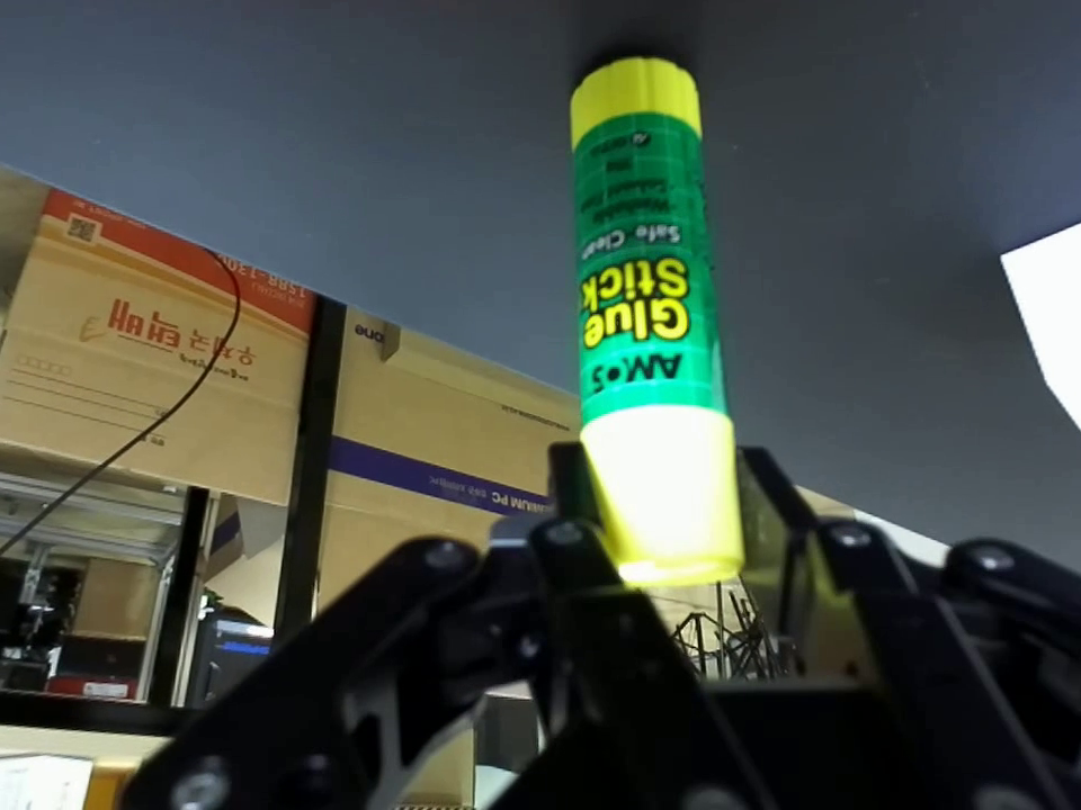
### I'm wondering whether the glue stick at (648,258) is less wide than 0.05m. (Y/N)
Y

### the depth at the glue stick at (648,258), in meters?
around 0.166m

